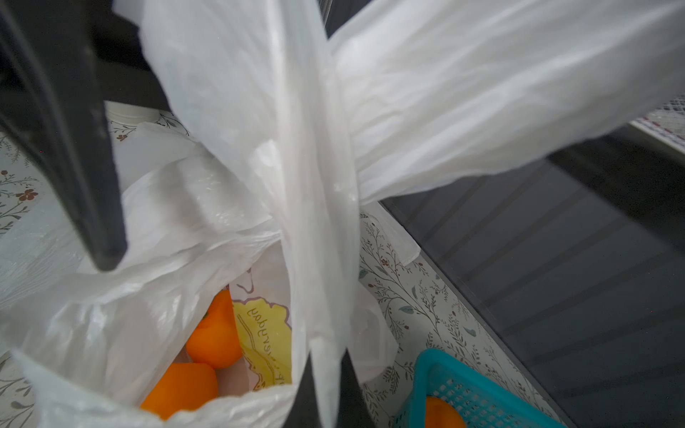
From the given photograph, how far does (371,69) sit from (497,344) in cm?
55.7

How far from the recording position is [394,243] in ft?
1.665

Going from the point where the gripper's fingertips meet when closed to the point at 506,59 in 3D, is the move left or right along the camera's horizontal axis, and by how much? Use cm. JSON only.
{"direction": "right", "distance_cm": 3.7}

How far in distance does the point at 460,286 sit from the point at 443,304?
0.093 m

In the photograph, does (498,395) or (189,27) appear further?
(498,395)

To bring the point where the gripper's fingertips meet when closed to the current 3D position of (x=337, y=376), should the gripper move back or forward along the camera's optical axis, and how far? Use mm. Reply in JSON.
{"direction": "back", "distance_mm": 25}

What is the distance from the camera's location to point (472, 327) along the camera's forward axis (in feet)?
1.478

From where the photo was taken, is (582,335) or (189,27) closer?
(189,27)

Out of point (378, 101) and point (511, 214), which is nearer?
point (378, 101)

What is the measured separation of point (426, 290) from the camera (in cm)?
46.8

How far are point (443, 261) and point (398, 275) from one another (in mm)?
147

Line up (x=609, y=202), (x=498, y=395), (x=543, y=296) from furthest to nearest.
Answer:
(x=543, y=296)
(x=609, y=202)
(x=498, y=395)

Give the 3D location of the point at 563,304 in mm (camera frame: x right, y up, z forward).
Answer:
(386, -146, 398)

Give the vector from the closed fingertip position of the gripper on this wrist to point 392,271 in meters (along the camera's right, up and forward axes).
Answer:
(0.117, -0.061, 0.371)

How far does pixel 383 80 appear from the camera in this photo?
0.198ft

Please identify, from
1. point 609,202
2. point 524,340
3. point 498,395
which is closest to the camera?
point 498,395

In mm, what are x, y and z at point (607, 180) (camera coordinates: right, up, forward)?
(391, 39, 339)

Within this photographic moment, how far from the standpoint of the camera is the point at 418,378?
24.5cm

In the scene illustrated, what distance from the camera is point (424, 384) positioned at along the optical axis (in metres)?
0.242

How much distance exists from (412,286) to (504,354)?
196mm

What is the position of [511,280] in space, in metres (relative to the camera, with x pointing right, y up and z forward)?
(0.337, -0.122, 0.449)

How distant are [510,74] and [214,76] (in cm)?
7.0

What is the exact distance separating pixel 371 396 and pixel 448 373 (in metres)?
0.107

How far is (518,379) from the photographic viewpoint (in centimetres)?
41.3

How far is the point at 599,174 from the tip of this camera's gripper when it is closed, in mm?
468

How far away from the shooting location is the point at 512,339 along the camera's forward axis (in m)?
0.468

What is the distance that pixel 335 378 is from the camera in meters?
0.069
